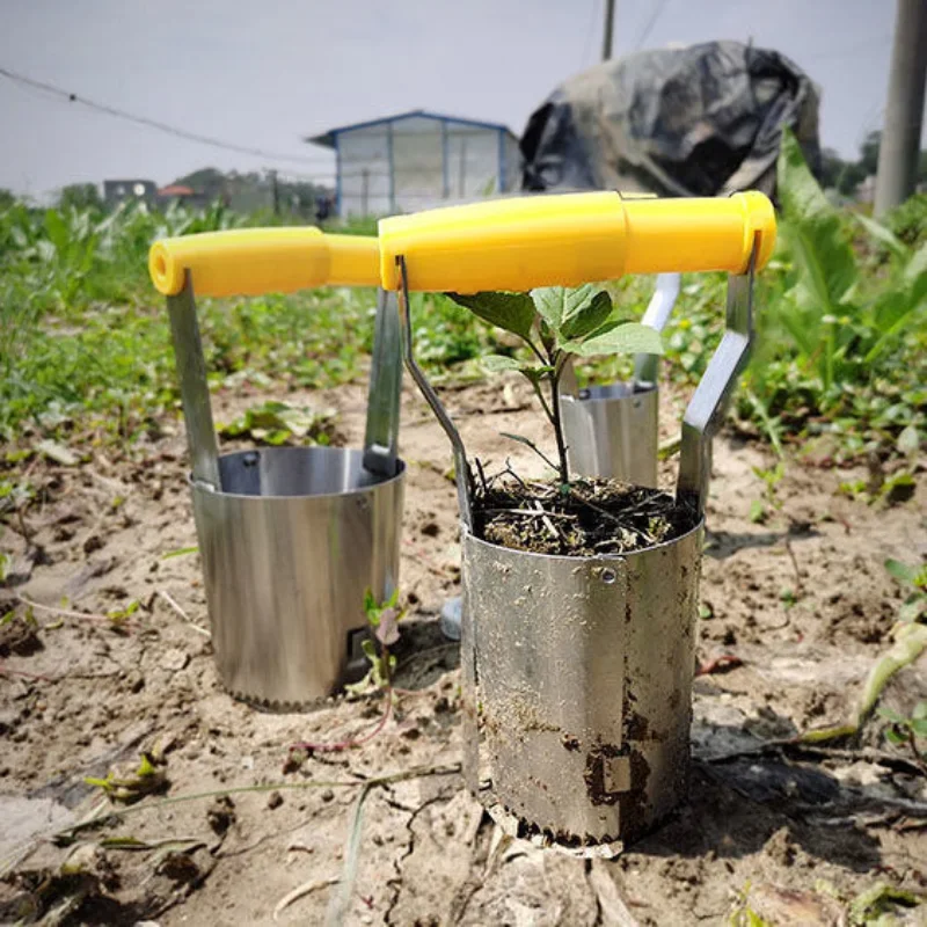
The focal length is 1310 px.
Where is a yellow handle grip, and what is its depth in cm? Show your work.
Position in the image: (574, 241)
Endpoints: (382, 252), (772, 227)
Apparent size = sqrt((772 - 382)^2 + (252 - 227)^2) = 391 px
Actual size ≈ 12.9 cm
Distance from the camera = focal length * actual size / apparent size = 1310 * 12.9 / 391 = 43.2 cm
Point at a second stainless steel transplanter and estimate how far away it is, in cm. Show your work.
Position in the image: (292, 531)
Endpoints: (233, 242), (296, 708)
Apparent size = sqrt((296 - 233)^2 + (708 - 242)^2) = 470 px
Actual size ≈ 21.4 cm
Distance from the camera = focal length * actual size / apparent size = 1310 * 21.4 / 470 = 59.6 cm
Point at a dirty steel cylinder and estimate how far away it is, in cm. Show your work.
Position in the image: (579, 685)
Endpoints: (577, 845), (582, 557)
Apparent size = sqrt((582 - 577)^2 + (845 - 557)^2) = 288 px
Actual size ≈ 10.0 cm
Distance from the camera = focal length * actual size / apparent size = 1310 * 10.0 / 288 = 45.5 cm
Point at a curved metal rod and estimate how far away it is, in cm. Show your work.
Position in the image: (715, 391)
Endpoints: (685, 502), (757, 235)
Apparent size = sqrt((757 - 685)^2 + (502 - 235)^2) = 277 px
Actual size ≈ 9.8 cm
Distance from the camera = focal length * actual size / apparent size = 1310 * 9.8 / 277 = 46.3 cm
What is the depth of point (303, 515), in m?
0.580
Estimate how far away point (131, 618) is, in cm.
71.2
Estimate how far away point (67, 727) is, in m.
0.611
